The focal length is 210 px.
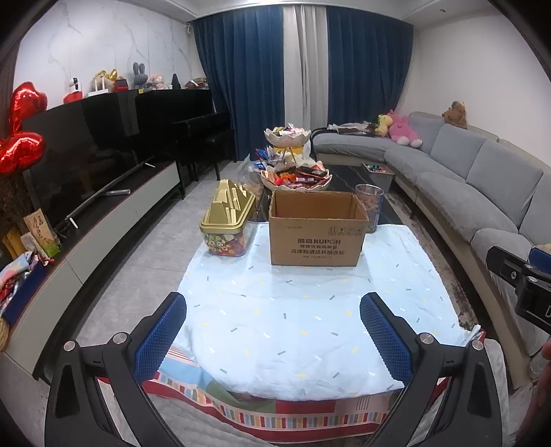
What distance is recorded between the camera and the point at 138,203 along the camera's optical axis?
125.1cm

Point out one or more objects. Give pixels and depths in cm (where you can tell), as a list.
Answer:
- striped cloth [276, 416]
- gold lid [229, 224]: 54.4 cm
- light blue cloth [293, 309]: 44.3 cm
- open cardboard box [317, 230]: 48.1 cm
- grey curved sofa [482, 179]

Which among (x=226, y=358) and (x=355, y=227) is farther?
(x=355, y=227)

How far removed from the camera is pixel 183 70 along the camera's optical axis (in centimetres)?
203.4

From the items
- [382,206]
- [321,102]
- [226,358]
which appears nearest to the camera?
[226,358]

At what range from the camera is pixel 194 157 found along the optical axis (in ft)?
6.773

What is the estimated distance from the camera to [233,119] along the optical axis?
8.333 feet

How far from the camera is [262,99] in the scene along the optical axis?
2341 mm

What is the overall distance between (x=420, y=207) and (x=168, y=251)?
1815 millimetres

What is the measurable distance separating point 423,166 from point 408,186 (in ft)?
0.719

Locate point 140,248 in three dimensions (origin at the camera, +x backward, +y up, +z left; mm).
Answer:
(-1301, -109, 951)

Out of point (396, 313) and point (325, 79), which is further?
point (325, 79)

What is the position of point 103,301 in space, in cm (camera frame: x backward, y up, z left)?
(-89.8, -39.8, 99.2)

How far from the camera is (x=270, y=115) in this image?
2473mm

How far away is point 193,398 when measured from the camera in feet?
0.838

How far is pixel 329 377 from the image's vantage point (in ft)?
1.010

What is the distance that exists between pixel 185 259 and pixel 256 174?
70.1 cm

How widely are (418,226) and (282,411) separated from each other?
1571 millimetres
